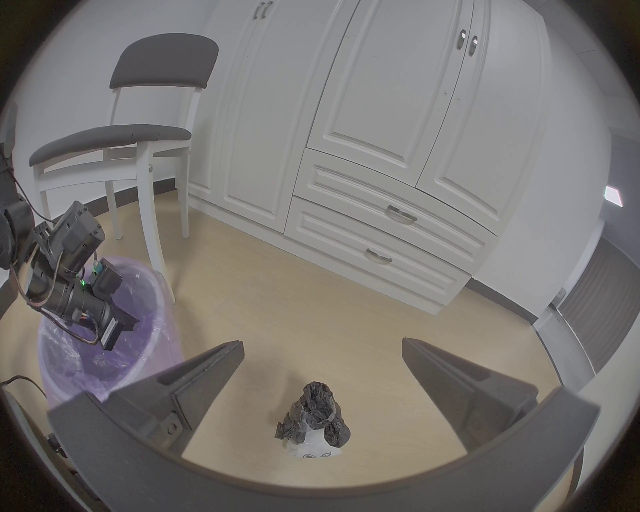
1. Figure out whether point (467, 180) or point (356, 263) is nearer the camera.
point (467, 180)
2. What's the front-to-back distance from point (224, 131) to point (468, 295), relative to the camera? Answer in m.
approx. 0.432 m
3. How far is point (295, 307) from where the picture was taken? Answer in m.
approx. 0.543 m
4. How far apart, point to point, are point (295, 307) and point (467, 180)? Answer in m.
approx. 0.712 m
5. Estimate the camera's range to point (368, 294). Answer in m.
approx. 0.708 m
6. Given 0.3 m, is point (322, 143) nearer the camera than that?
no
